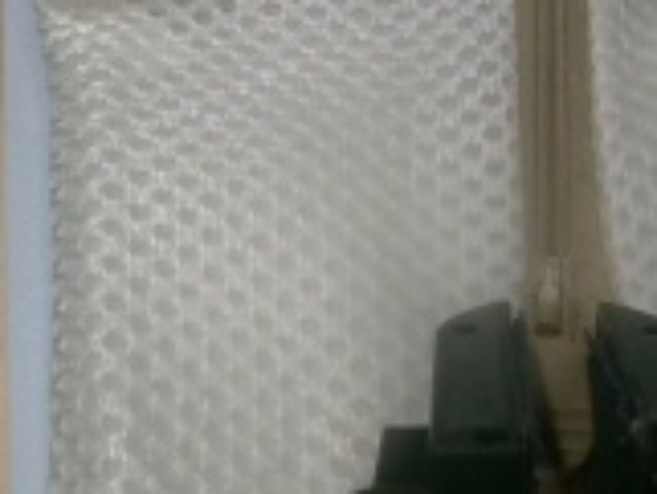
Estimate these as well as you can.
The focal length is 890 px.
- Let me check the distance from pixel column 459, row 198 to pixel column 30, row 222. Answer in centimetres. A rough figure will do.
= 7
- how far away is pixel column 581, row 291 from the bag near column 250, row 234
Answer in centimetres. A rough figure will do.
= 5
- Depth to the bag near column 250, row 234, please. Answer in centimetres. A rough figure will do.
= 13
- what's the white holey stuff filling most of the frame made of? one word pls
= Mesh
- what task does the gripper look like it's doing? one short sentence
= It looks like it's going for the zipper pull, probably to open or close the zipper.
- In this picture, how far from the camera is pixel column 30, row 222? Answer in centimetres. A rough figure will do.
= 14
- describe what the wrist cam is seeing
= A close-up, slightly blurry view of white, honeycomb-patterned material with a tan zipper running down the right side. Dark gripper fingers are at the bottom right, on either side of the zipper near its pull. A strip of pale blue shows along the left edge.
